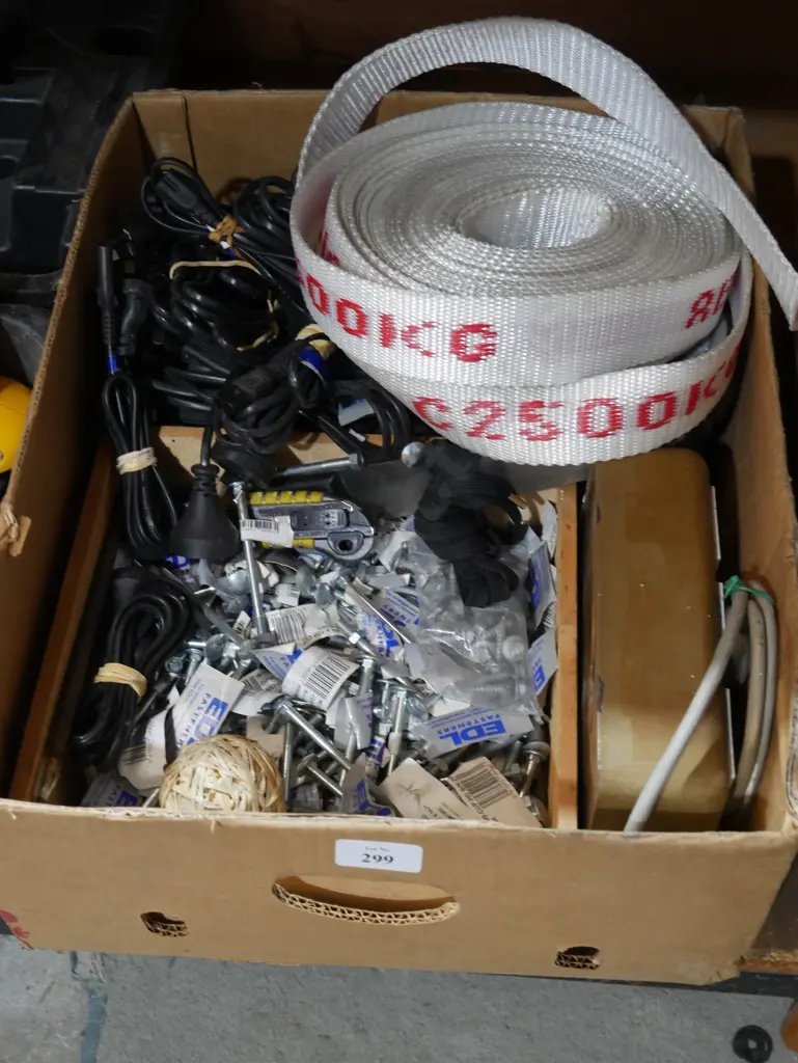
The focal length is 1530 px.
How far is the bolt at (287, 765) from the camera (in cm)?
82.0
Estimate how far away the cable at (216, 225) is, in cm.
101.8
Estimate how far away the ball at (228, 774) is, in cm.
80.0
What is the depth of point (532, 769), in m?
0.81
